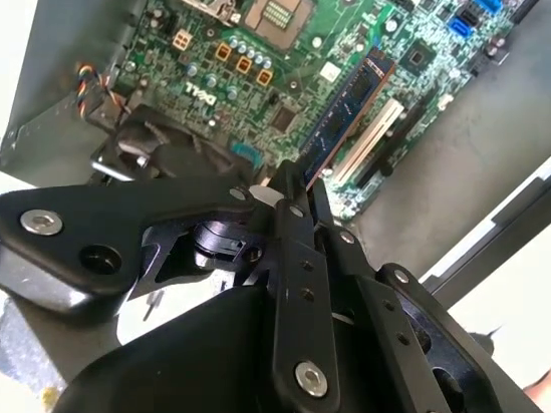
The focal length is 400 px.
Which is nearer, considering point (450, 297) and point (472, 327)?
point (450, 297)

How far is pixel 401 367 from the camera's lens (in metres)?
0.072

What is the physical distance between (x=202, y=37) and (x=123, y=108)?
0.263ft

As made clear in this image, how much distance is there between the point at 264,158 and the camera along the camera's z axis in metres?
0.358

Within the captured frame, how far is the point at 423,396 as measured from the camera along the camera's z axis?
0.067 meters

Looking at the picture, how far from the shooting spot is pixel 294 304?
7.7 cm

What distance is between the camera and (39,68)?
7.65 inches

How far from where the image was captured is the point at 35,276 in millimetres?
65

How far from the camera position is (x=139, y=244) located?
0.078 meters

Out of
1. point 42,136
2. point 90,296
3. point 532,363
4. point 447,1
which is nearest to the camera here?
point 90,296

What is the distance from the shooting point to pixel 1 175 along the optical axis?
190 millimetres

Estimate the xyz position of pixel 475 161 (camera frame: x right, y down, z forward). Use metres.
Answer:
(0.141, -0.031, 0.276)

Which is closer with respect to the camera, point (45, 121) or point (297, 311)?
point (297, 311)

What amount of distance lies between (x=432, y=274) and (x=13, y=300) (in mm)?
215

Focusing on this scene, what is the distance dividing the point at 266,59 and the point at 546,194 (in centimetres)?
21.3

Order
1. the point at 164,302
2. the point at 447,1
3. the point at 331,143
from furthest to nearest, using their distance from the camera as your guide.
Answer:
the point at 164,302, the point at 447,1, the point at 331,143

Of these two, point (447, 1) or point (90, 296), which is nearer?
point (90, 296)

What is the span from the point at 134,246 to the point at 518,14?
1.087 ft

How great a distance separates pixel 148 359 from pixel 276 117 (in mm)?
292

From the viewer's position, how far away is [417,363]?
0.075 m

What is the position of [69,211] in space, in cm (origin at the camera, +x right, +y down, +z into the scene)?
(-4.0, 0.1, 7.7)

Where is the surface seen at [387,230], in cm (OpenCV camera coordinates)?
(9.5, 2.0, 33.6)

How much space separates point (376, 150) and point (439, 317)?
26.4cm
